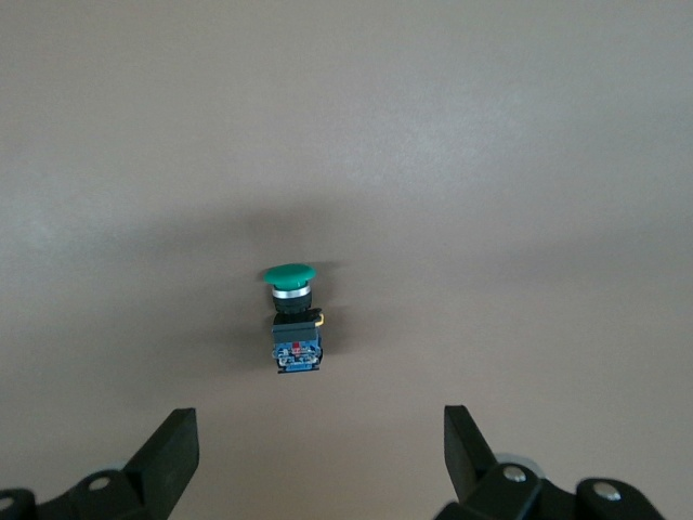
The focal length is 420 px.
> What distance is point (484, 122) from the camera at in centimetres? Return JSON.
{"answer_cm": 31.1}
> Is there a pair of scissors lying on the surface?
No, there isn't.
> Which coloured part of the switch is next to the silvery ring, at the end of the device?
The green cap
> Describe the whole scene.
A small push-button switch with a green cap and a dark and blue body lies on a plain, light greyish surface. Two black gripper fingers reach in from the bottom left and bottom right corners. Soft shadows fall around the switch, and nothing else is on the surface.
> What is the depth value of the button at (292, 319) in centimetres? Return JSON.
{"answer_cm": 31.6}
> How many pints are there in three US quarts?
Six pints
> Let me check the distance from point (173, 362) to the button at (292, 319). In centimetres, please. Return JSON.
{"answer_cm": 11.4}
